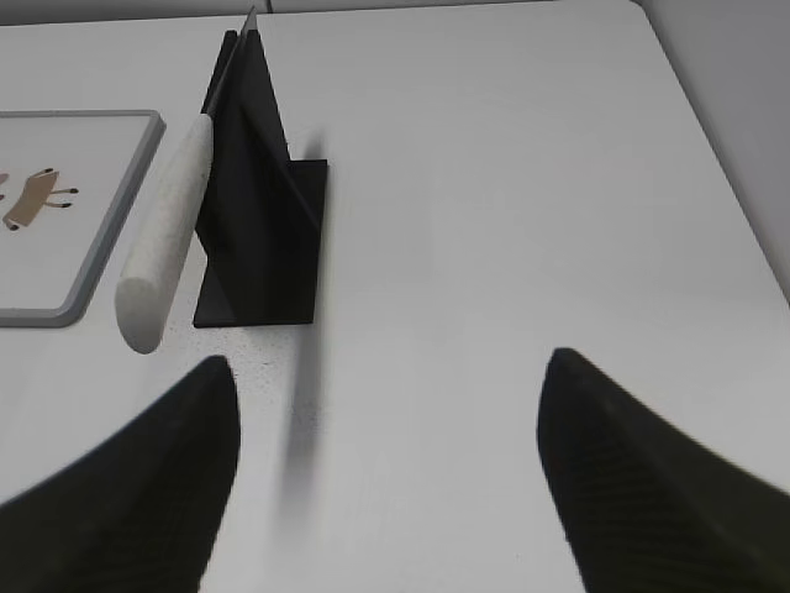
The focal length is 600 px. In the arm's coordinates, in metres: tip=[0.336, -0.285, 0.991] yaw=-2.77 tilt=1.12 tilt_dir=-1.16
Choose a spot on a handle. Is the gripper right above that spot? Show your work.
Handle: pixel (154, 262)
Going straight down, the gripper lands: below the image
Gap right in the image ≈ -0.096 m
Gap up in the image ≈ 0.100 m
Image right, in the arm's axes = (cos(yaw), sin(yaw)) = (cos(-2.77), sin(-2.77)) = (-0.932, -0.363)
Image up, in the arm's axes = (-sin(yaw), cos(yaw)) = (0.363, -0.932)
Move = gap right × image right + gap up × image up = -0.096 × (-0.932, -0.363) + 0.100 × (0.363, -0.932) = (0.126, -0.058) m
Goal = tip + move = (0.336, -0.285) + (0.126, -0.058) = (0.462, -0.343) m
Length of the move = √(0.126² + (-0.058)²) = 0.139 m
Lined up (within 0.02 m)? 0.139 ≥ 0.02, so no
